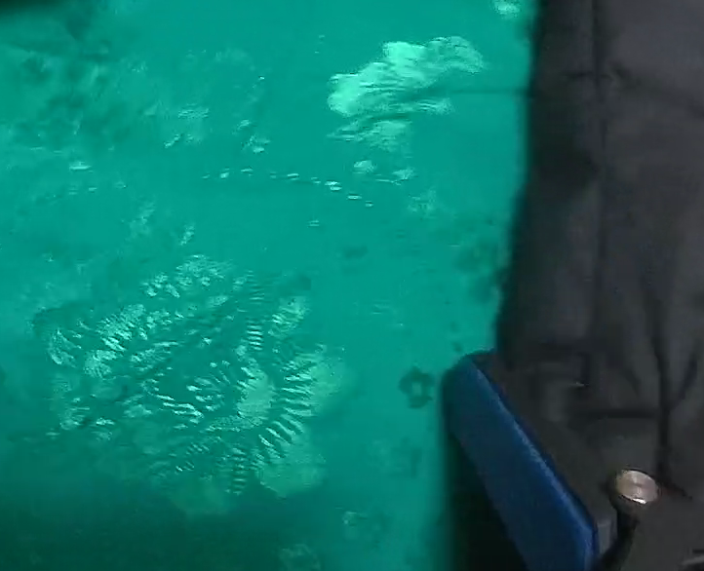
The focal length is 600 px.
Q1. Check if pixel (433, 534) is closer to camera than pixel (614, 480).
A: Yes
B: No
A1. B

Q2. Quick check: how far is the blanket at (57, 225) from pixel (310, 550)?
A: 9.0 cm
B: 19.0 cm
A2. A

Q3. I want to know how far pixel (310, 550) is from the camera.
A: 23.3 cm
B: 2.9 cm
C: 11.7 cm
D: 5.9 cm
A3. C

